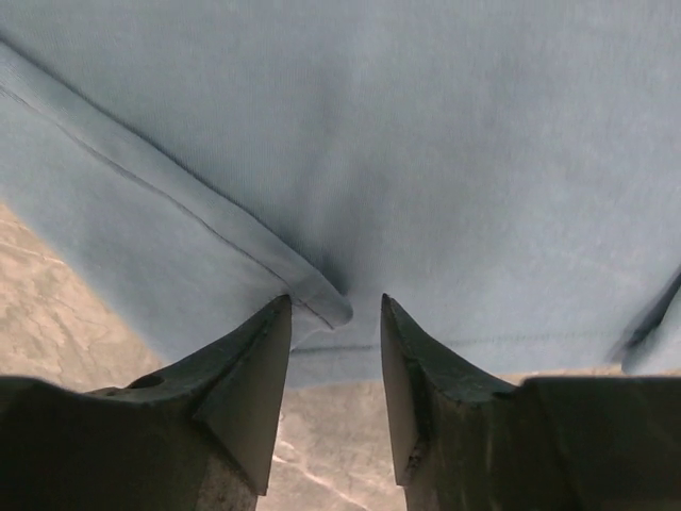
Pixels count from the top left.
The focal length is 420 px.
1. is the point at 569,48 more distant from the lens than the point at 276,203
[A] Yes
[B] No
[B]
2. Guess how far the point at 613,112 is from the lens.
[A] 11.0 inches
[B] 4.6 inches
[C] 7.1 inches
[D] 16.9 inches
[B]
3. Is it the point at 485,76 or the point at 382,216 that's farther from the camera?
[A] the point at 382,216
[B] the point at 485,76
[A]
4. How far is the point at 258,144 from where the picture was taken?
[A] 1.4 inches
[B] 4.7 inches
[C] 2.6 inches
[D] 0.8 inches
[B]
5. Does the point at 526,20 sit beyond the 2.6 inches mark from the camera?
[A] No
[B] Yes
[B]
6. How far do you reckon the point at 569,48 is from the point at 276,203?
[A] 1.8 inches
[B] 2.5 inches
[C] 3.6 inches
[C]
